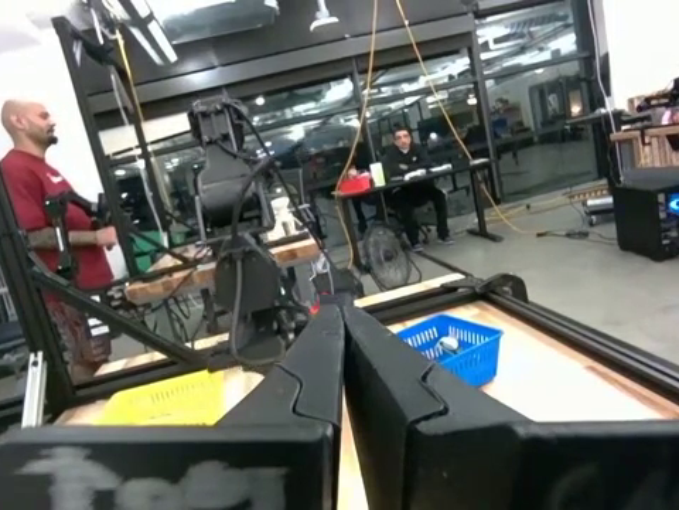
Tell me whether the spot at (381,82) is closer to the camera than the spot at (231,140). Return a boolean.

False

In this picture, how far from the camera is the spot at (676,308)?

Approx. 2.57 m.

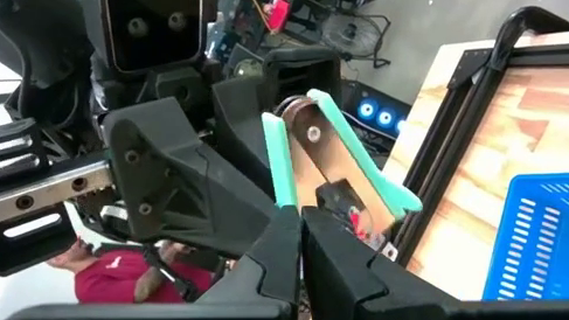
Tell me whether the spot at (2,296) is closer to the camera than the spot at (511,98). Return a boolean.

False

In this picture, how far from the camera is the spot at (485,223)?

Approx. 0.44 m.

